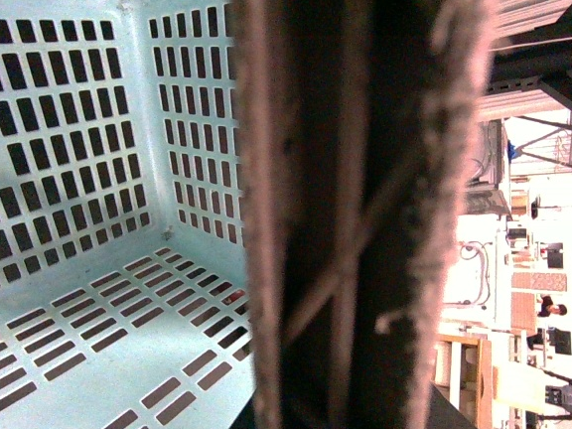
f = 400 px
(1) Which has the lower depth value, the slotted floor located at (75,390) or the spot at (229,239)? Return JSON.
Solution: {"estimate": "slotted floor located at (75,390)"}
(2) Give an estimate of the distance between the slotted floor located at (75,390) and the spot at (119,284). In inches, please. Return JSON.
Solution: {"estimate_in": 3.8}
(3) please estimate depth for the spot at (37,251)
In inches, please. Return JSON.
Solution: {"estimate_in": 11.3}
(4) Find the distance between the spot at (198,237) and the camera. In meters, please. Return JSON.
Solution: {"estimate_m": 0.339}
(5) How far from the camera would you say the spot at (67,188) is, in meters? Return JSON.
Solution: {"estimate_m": 0.292}
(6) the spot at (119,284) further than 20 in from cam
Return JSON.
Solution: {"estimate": false}
